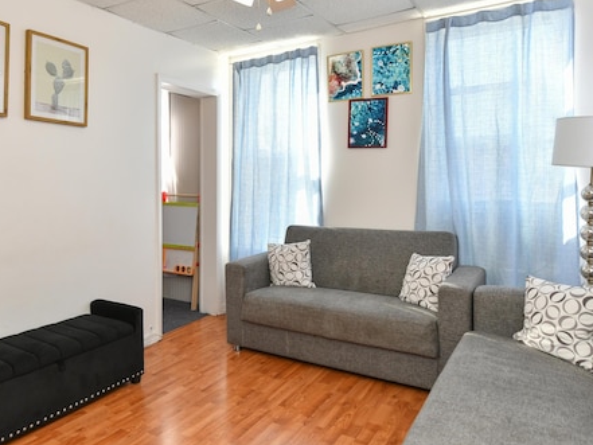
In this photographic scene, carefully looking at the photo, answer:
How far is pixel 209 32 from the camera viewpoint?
3677mm

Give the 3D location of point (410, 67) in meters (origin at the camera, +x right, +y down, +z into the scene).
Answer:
(0.89, -1.23, 3.66)

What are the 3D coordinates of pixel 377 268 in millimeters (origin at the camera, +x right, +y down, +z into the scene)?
(607, 346, 3621)

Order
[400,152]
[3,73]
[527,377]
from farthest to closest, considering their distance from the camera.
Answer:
[400,152] > [3,73] > [527,377]

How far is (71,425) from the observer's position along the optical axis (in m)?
2.39

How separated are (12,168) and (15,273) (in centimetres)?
64

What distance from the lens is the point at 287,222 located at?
4.21 metres

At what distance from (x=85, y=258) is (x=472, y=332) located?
2497mm

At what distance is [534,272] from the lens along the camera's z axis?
3.28 m

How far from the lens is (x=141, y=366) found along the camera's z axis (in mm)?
2920

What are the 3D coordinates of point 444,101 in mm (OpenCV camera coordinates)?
(1089, -908, 3493)

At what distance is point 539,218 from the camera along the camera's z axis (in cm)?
325

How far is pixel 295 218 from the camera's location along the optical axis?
419 centimetres

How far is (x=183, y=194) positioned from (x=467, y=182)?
2.95 metres

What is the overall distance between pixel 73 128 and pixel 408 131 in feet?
8.32

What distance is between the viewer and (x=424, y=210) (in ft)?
12.0

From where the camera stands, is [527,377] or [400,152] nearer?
[527,377]

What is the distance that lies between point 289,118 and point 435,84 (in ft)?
4.10

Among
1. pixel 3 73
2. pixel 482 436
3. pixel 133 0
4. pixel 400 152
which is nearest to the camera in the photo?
pixel 482 436

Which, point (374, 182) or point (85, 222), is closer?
point (85, 222)

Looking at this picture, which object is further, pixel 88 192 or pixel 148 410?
pixel 88 192

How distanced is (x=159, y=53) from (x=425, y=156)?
7.52ft

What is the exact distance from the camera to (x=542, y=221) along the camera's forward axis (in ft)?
10.7
